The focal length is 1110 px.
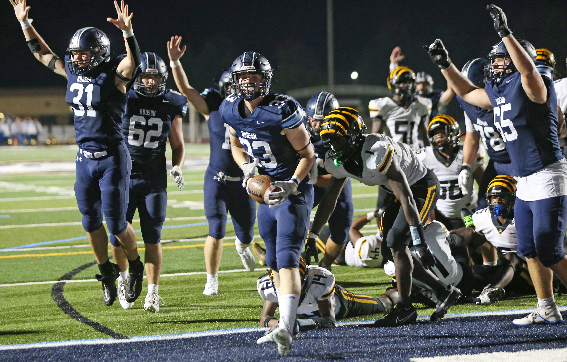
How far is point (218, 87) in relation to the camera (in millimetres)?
10414

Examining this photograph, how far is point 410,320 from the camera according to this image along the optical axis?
7477mm

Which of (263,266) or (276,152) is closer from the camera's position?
(276,152)

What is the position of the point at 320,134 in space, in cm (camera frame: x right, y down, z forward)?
(25, -32, 742)

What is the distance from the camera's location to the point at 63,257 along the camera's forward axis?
1273 cm

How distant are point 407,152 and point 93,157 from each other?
2.39 metres

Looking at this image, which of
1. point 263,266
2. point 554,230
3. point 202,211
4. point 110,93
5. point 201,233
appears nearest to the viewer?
point 554,230

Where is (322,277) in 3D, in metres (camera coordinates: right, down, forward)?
(0.26, 0.64, 7.32)

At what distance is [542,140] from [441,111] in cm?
1424

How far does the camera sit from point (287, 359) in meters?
6.19

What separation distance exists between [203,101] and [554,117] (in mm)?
3793

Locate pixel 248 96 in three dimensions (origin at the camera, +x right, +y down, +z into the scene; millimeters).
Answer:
(-228, -543, 7109)

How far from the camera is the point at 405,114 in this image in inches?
557

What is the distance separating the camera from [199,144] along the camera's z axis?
7581cm

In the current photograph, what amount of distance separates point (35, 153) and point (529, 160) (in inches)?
2101

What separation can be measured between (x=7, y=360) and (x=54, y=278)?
4426 mm

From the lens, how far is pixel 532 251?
7.27 m

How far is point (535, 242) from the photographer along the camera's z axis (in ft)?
23.1

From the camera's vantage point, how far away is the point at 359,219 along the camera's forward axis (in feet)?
39.7

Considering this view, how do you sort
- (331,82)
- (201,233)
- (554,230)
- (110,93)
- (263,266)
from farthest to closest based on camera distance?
(331,82)
(201,233)
(263,266)
(110,93)
(554,230)

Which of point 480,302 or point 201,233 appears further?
point 201,233

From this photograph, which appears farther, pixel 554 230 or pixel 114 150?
pixel 114 150

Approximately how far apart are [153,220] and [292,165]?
231 centimetres
